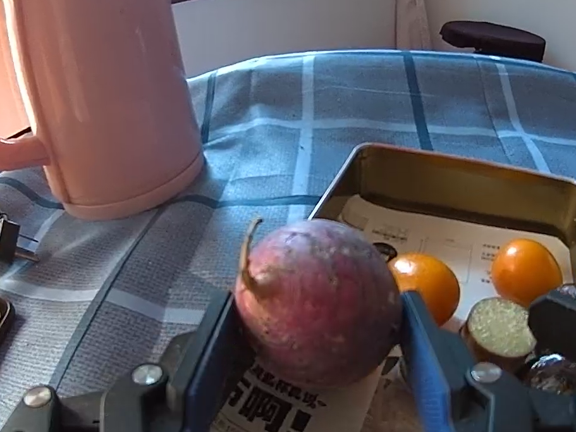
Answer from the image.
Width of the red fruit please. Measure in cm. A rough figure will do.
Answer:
5 cm
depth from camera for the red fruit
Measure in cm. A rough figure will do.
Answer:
9 cm
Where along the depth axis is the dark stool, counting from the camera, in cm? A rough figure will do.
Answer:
173 cm
